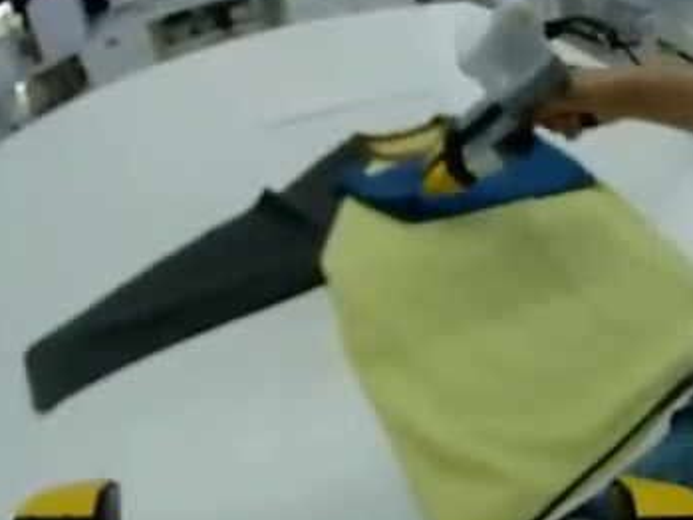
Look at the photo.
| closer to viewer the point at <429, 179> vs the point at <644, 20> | the point at <429, 179> |
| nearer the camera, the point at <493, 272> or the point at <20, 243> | the point at <493, 272> |
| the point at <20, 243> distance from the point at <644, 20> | 382cm |
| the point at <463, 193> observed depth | 43cm |
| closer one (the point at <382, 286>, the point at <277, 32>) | the point at <382, 286> |
